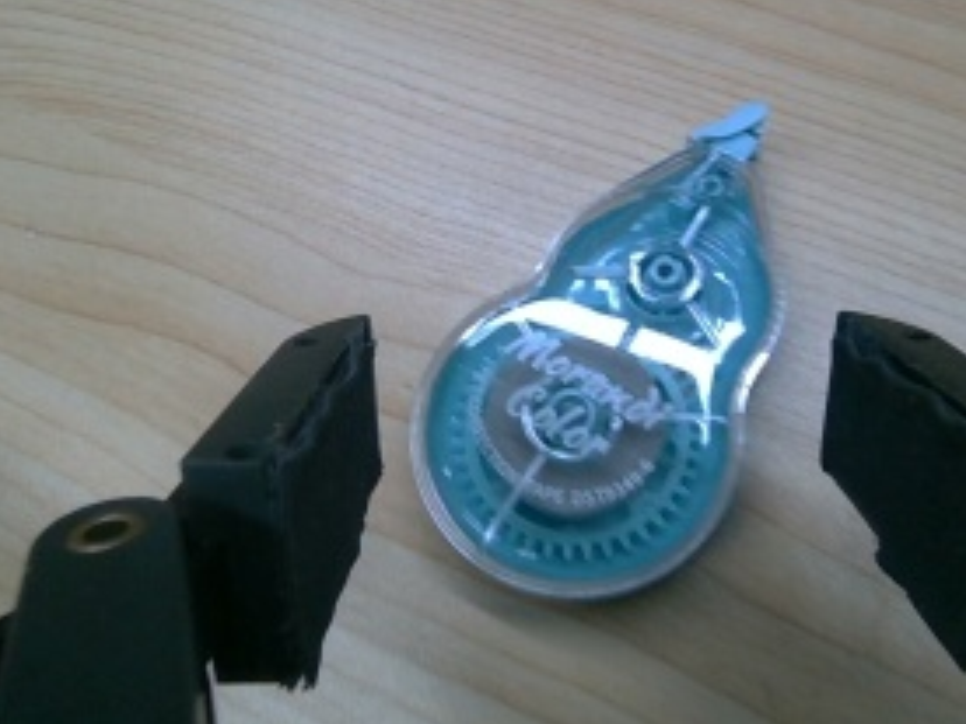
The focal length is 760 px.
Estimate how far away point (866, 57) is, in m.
0.156
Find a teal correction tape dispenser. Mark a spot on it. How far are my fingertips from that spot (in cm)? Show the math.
Where the fingertips would meet: pixel (598, 355), depth ~ 11.2 cm
Teal correction tape dispenser: pixel (579, 424), depth ~ 11.6 cm
Ahead = object depth - fingertip depth = 11.6 - 11.2 = 0.4 cm
Right of the fingertips ~ -0.3 cm
Down from the fingertips ~ 1.1 cm
Distance = sqrt(ahead**2 + right**2 + down**2) = sqrt(0.4**2 + (-0.3)**2 + 1.1**2) = 1.2 cm
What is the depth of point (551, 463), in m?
0.116
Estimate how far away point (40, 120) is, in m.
0.172
